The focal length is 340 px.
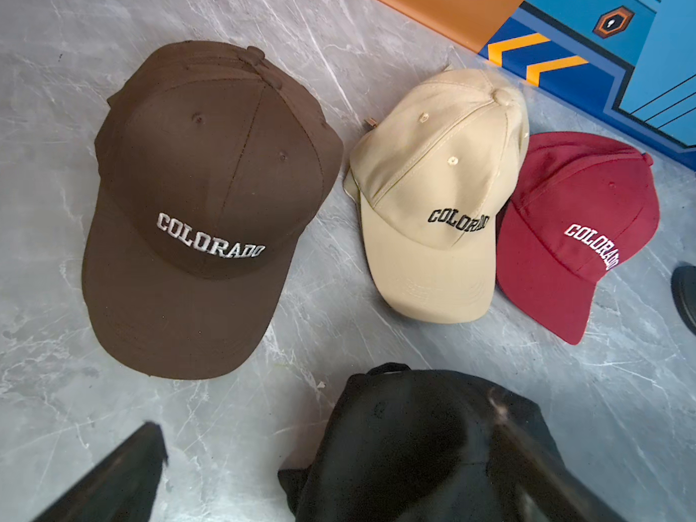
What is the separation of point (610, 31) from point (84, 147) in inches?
28.35

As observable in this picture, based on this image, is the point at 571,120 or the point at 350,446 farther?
the point at 571,120

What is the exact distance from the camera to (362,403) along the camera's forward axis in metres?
0.24

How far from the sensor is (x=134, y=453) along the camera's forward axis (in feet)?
0.25

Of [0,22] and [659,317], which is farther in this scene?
[659,317]

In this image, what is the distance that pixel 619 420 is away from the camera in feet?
1.53

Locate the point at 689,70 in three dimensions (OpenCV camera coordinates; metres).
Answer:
(0.550, -0.290, 0.568)

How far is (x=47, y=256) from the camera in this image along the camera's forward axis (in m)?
0.27

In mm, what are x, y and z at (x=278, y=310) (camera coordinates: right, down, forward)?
(-69, 44, 328)

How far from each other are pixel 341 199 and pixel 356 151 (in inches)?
2.10

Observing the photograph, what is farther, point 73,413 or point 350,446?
point 73,413

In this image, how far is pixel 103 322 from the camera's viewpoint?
247 mm

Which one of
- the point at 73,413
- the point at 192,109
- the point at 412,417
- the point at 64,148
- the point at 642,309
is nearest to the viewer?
the point at 192,109

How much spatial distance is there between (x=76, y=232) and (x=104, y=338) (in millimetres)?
98

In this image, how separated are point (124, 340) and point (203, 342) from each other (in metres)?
0.06

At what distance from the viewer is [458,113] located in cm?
30.3

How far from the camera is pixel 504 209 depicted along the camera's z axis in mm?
475

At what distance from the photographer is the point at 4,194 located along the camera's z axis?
0.26 m

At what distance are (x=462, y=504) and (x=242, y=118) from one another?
0.25 meters

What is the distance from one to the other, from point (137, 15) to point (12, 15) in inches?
4.27

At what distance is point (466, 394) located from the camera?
0.23m

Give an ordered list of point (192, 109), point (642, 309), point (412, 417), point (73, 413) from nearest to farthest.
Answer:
point (192, 109) < point (412, 417) < point (73, 413) < point (642, 309)

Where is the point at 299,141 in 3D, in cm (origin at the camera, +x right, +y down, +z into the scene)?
(-3.6, -8.1, 23.9)
